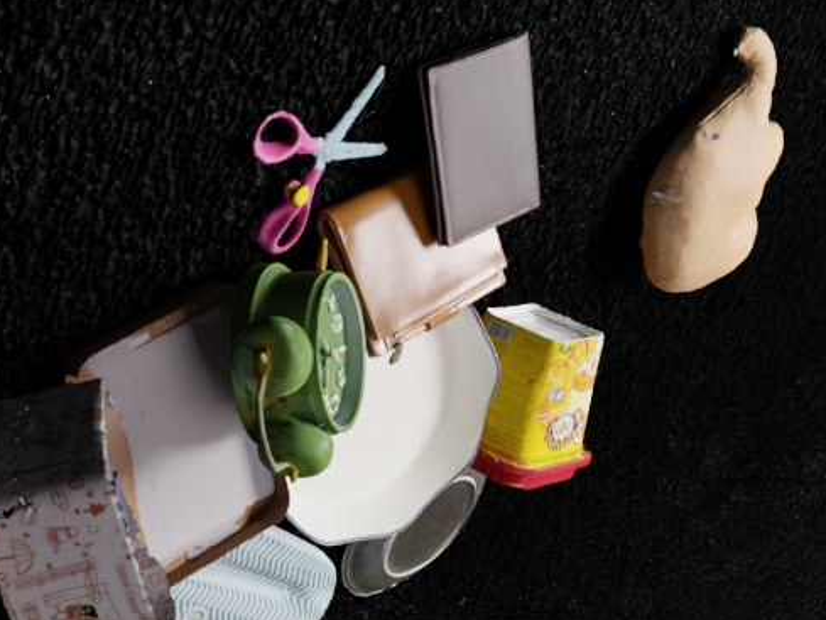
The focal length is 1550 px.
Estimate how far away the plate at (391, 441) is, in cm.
113.5
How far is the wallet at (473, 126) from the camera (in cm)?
102.3
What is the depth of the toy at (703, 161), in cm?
128.5
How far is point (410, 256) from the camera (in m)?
1.026
